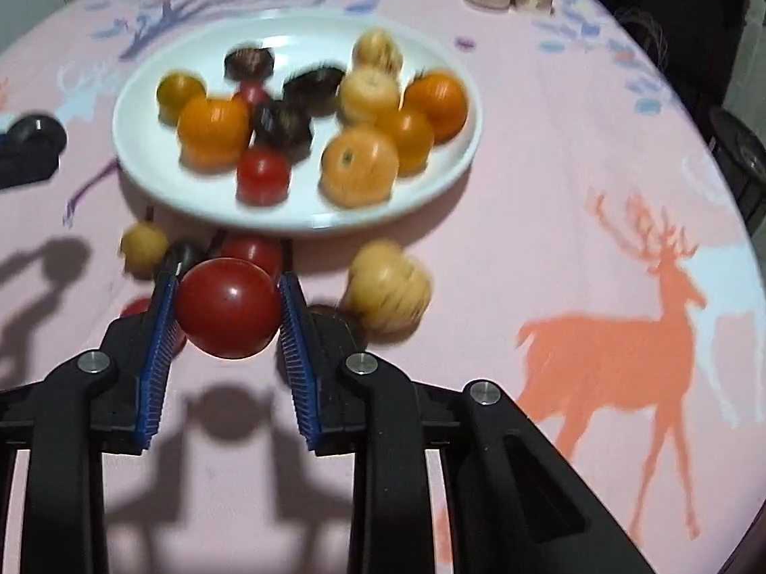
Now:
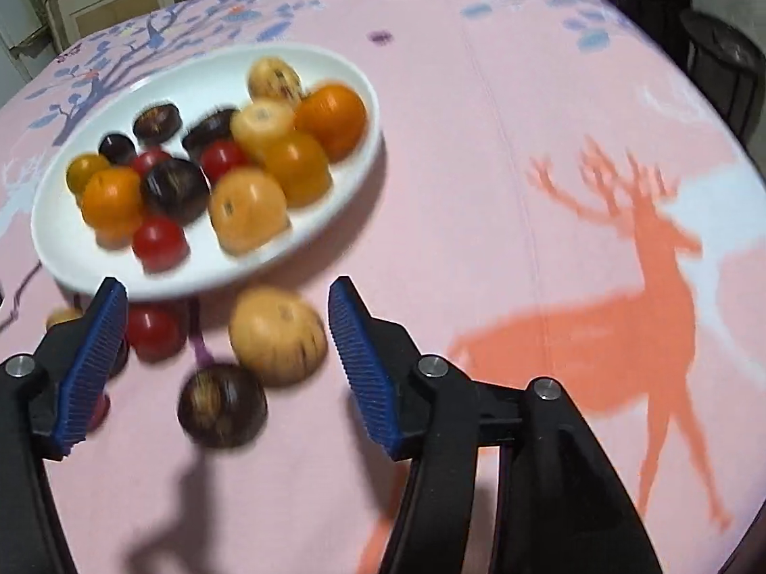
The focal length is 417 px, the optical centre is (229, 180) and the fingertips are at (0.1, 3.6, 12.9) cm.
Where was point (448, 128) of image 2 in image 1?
[524, 143]
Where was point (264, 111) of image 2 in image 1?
[374, 79]
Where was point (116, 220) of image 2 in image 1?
[222, 144]
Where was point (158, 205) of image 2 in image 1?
[264, 141]
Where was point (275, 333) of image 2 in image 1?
[401, 284]
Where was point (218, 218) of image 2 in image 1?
[333, 166]
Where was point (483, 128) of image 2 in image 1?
[552, 152]
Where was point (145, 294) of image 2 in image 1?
[241, 224]
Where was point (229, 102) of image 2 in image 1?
[335, 61]
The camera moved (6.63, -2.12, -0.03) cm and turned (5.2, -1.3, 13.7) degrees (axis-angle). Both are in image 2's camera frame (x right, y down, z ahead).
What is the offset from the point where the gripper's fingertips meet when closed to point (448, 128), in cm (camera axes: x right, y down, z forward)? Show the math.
Same point in image 1: (524, 143)
Lens distortion: too large to triangulate
Estimated depth ≈ 25.0 cm
Right of the camera ≈ 14.6 cm
Down from the camera ≈ -3.5 cm
From the fingertips = (right, down, depth) - fingertips = (14.6, -3.5, 25.0) - (0.1, 3.6, 12.9) = (14.5, -7.1, 12.1) cm
Is that point where the fingertips would close? no
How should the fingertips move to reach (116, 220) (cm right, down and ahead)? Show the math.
Same point in image 1: (222, 144)
Lens distortion: small
Corrected for the turn = (222, 144) rotated by (-5.2, 1.3, -13.7) degrees = (228, 183)
Disparity in x = 228 - 116 = 112 px
Pixels from centre = 228 - 229 = -1 px
Depth = (focal length · move right - pixels from centre · move ahead) / disparity = (417 · 6.63 - (-1) · (-0.03)) / 112 = (2764.71 - 0.03) / 112 = 2764.68 / 112 = 24.7 cm
Right of the camera ≈ -6.9 cm
Down from the camera ≈ 2.4 cm
From the fingertips = (right, down, depth) - fingertips = (-6.9, 2.4, 24.7) - (0.1, 3.6, 12.9) = (-7.0, -1.2, 11.8) cm
Is that point where the fingertips would close? no
